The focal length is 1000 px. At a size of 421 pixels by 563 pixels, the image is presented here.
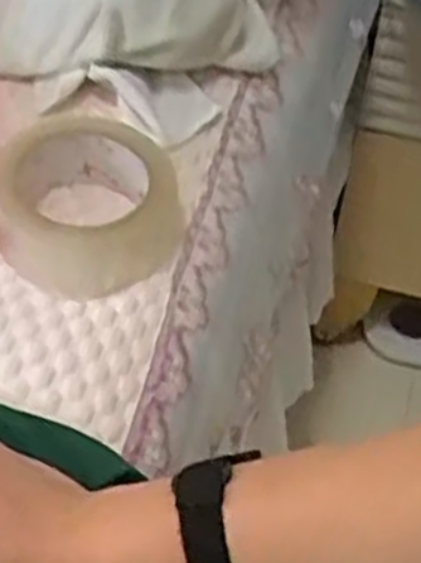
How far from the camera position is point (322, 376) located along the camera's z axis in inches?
47.54

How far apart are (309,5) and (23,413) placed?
1.422ft

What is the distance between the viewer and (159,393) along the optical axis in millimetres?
555

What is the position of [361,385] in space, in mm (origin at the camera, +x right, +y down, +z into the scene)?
(182, 127, 1202)

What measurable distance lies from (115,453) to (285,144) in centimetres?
34.6

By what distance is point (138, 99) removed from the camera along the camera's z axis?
669 millimetres

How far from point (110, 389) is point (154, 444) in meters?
0.04

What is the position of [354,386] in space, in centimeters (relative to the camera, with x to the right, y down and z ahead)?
(17.5, 12.8, 120.5)

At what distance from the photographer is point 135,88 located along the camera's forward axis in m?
0.66

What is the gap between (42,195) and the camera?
2.104 feet

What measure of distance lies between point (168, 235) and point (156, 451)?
138 mm

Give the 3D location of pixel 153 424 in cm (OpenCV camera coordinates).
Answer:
(-3.2, 7.9, 54.5)

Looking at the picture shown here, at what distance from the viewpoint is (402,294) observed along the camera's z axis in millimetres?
1087

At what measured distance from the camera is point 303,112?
0.83m

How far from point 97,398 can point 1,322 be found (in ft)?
0.24

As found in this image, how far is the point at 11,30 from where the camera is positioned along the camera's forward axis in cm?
69.4

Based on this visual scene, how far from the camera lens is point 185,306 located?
59.8cm
